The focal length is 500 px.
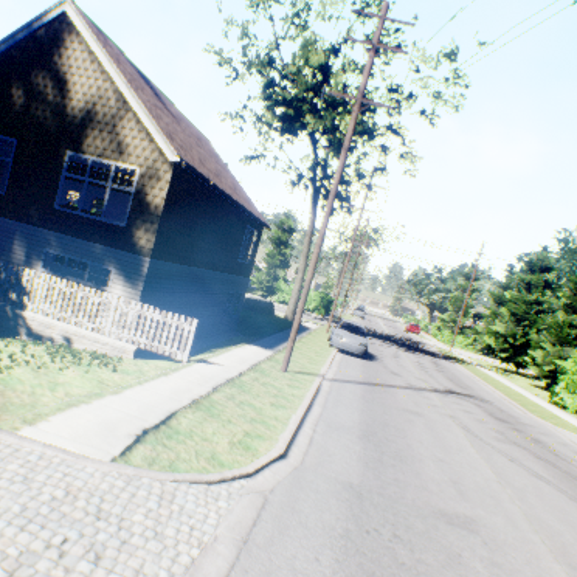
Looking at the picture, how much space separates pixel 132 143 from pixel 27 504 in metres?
14.0

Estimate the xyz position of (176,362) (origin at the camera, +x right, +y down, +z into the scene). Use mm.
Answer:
(-3249, 2101, 13772)

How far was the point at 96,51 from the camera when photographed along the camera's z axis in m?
16.4

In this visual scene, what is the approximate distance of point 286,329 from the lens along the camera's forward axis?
30.0 metres

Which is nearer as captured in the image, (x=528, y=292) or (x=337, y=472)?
(x=337, y=472)

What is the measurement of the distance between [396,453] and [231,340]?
11043 mm

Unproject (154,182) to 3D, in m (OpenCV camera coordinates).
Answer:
(-4.58, -3.56, 16.43)

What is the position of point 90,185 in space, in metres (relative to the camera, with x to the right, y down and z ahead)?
(-13.64, -7.04, 32.96)

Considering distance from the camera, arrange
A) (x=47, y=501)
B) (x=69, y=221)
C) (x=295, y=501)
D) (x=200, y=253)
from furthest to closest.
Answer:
(x=200, y=253)
(x=69, y=221)
(x=295, y=501)
(x=47, y=501)

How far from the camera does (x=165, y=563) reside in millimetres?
4658

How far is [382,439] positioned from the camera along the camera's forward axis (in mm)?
11787

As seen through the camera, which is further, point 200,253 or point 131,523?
point 200,253

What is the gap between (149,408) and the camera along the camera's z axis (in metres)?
8.79

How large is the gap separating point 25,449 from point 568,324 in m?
40.6

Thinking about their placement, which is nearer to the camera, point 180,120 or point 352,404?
point 352,404

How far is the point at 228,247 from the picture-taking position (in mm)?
25053

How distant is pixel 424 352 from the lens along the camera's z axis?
44113 mm

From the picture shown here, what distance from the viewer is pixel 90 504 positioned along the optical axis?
17.1 feet

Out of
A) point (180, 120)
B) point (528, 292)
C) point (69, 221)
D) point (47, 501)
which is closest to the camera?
point (47, 501)

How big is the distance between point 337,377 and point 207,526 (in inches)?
527

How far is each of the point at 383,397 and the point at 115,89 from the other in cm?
1398

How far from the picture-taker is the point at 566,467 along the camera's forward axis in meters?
14.5

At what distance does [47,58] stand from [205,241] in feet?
29.3
